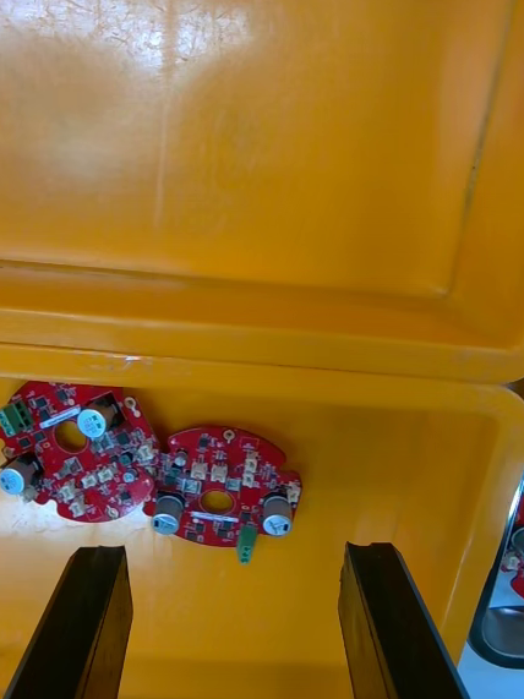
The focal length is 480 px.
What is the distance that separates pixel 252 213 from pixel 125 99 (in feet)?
0.260

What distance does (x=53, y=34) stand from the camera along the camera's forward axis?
20.4cm

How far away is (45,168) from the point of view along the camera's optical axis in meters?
0.223

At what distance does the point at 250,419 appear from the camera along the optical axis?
0.896ft

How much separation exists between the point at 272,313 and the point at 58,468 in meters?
0.156

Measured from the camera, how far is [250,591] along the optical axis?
31.7cm

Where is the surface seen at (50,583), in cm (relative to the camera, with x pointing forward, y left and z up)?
(30.5, 13.6, -15.0)

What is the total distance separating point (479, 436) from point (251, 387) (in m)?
0.113

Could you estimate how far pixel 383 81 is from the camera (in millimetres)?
221

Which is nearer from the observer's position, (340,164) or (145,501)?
(340,164)

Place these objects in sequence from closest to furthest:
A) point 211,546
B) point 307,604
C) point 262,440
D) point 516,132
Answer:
point 516,132
point 262,440
point 211,546
point 307,604

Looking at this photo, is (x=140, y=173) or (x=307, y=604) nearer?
(x=140, y=173)

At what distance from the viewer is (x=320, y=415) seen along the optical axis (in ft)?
0.902

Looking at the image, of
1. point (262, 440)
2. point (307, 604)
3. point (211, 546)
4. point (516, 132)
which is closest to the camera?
point (516, 132)

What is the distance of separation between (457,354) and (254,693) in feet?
0.925

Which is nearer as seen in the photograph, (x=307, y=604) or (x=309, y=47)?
(x=309, y=47)

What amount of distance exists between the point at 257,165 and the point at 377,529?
0.744 feet

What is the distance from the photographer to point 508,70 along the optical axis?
21.8 centimetres

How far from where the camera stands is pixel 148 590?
1.024 feet

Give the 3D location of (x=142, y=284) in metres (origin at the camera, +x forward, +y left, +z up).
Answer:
(0.230, 0.058, 0.031)

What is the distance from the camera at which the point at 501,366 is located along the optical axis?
200 millimetres

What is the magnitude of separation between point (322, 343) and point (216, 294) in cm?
6.2

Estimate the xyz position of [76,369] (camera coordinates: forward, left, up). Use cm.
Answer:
(19.0, 7.5, -0.8)
